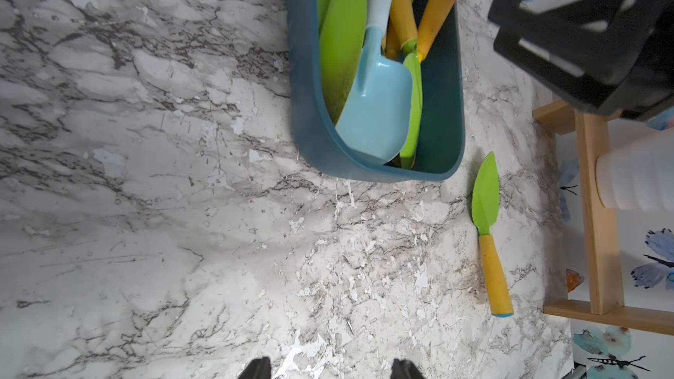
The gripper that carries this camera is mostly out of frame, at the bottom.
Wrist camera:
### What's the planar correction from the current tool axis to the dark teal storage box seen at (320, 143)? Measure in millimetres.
6 mm to the left, 56 mm up

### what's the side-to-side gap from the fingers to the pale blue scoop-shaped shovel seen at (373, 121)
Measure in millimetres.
35 mm to the right

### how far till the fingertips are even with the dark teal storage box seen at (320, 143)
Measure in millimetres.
121 mm

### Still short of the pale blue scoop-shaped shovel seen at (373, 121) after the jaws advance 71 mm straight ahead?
Yes

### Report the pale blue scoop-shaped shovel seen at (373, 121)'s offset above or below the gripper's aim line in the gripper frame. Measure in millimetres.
66 mm up

